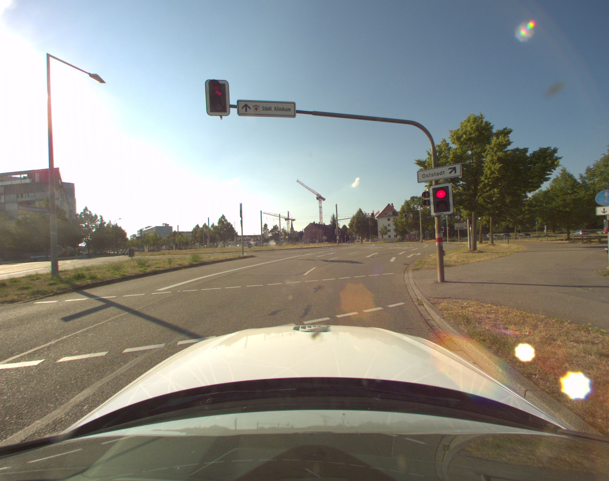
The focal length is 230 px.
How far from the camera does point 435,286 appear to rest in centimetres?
690

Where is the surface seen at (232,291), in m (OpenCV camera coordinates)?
(-2.30, 1.57, 6.90)

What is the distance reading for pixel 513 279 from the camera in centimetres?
712

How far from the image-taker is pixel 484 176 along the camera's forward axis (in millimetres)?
14066

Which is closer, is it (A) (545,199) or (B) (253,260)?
(B) (253,260)

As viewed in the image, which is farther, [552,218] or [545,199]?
[545,199]

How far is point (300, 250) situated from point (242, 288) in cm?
2256

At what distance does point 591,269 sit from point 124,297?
15045 millimetres

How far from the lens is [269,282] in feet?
27.7

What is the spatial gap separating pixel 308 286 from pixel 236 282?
9.04 feet

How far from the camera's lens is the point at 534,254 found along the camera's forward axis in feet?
43.2

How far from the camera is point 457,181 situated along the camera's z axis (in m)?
15.8

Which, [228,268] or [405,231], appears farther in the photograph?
[405,231]

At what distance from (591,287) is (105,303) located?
12.2 meters

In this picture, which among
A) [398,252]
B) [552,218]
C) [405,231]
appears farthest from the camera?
[405,231]

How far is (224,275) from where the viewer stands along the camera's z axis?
10562 millimetres

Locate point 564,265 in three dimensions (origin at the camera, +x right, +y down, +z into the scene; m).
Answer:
(10.07, 1.04, 8.96)

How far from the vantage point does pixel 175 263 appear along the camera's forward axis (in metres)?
15.2

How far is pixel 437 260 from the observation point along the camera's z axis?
43.2ft

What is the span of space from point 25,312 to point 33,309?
1.42 ft

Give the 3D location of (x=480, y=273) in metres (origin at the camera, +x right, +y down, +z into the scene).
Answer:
(6.42, 1.26, 8.55)

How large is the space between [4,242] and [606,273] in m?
69.9

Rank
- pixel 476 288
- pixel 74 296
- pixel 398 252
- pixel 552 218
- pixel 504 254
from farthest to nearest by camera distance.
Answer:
pixel 552 218
pixel 398 252
pixel 504 254
pixel 74 296
pixel 476 288
